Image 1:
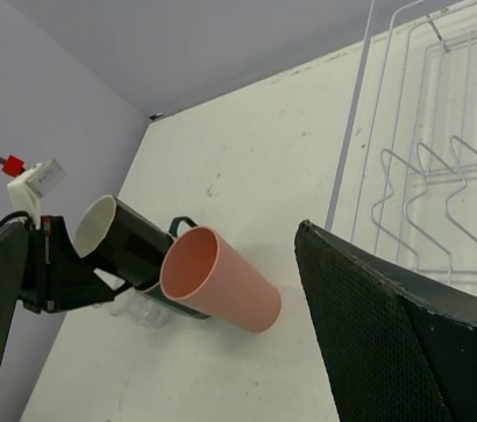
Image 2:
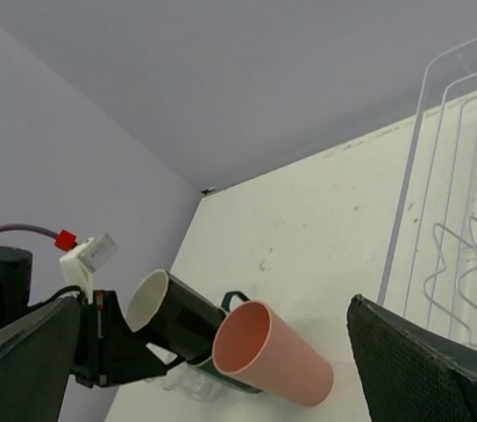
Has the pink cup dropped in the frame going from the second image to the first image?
no

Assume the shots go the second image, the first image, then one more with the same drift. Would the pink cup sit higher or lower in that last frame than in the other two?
higher

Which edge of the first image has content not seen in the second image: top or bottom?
bottom

